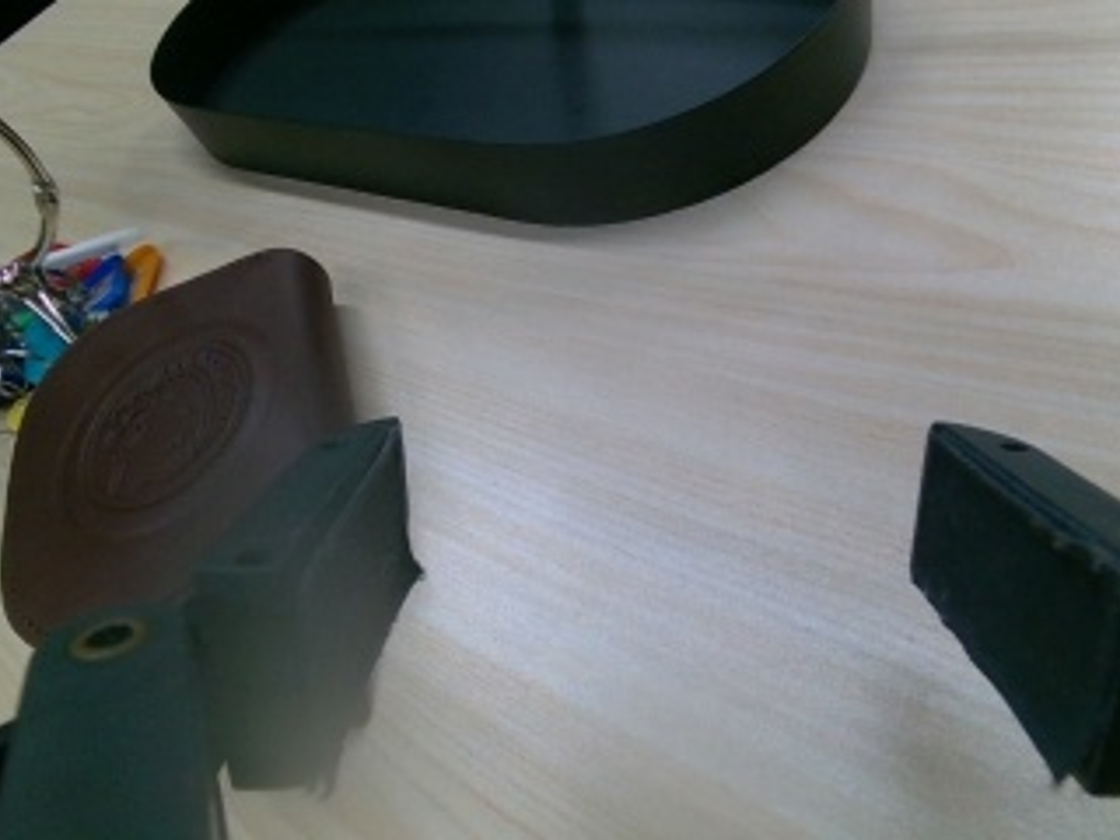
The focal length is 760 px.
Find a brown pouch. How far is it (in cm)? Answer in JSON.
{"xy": [194, 393], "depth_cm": 18.5}
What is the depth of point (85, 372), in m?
0.204
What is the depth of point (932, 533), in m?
0.095
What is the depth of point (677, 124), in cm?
19.2
